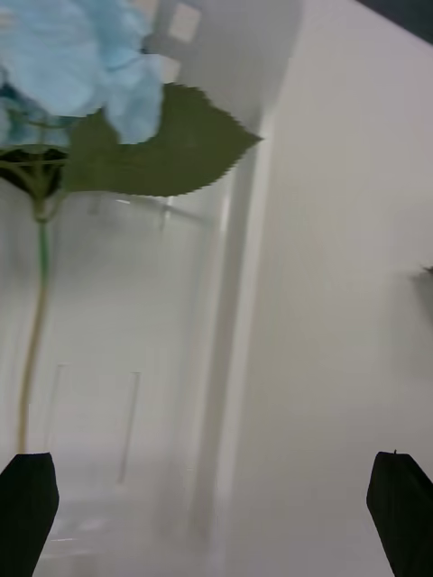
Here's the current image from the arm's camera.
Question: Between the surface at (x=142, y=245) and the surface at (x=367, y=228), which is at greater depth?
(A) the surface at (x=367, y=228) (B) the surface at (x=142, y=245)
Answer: (A)

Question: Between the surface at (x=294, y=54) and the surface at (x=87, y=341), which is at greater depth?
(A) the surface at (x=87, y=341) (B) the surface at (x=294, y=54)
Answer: (B)

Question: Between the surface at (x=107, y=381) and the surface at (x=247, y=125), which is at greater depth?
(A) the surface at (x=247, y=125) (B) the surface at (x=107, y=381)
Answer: (A)

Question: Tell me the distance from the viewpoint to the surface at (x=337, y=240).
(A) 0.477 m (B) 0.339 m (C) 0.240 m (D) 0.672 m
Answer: (B)

